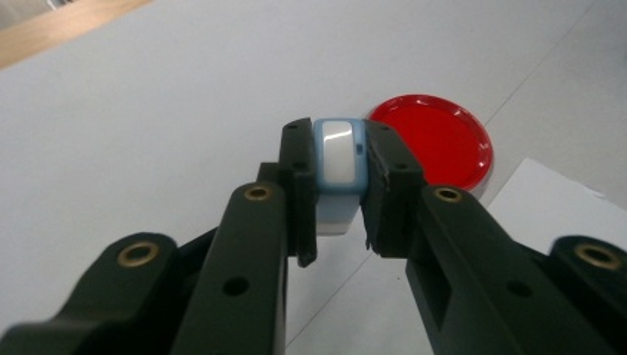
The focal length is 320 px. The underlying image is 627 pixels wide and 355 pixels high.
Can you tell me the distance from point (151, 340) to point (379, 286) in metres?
0.126

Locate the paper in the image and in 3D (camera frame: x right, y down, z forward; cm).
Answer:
(546, 206), at (13.4, 1.6, 18.4)

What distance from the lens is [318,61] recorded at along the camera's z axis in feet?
0.818

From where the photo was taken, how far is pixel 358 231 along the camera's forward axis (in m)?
0.176

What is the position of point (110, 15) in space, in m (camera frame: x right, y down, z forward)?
(-0.188, -0.150, 0.294)

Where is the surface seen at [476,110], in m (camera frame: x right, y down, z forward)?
(0.114, -0.047, 0.223)

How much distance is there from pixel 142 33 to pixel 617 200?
356 mm

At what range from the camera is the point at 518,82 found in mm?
238

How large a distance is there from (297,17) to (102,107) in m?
0.172

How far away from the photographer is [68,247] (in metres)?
0.172

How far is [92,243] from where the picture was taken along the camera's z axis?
0.173 meters

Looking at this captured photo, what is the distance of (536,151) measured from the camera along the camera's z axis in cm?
20.5

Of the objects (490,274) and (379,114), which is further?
(379,114)

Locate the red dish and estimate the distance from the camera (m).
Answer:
(435, 139), 0.194 m

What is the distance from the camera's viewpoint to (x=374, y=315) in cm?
15.4

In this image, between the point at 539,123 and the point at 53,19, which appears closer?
the point at 539,123

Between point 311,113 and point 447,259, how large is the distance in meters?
0.171

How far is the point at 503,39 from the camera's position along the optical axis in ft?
0.873

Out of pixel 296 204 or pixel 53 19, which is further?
pixel 53 19
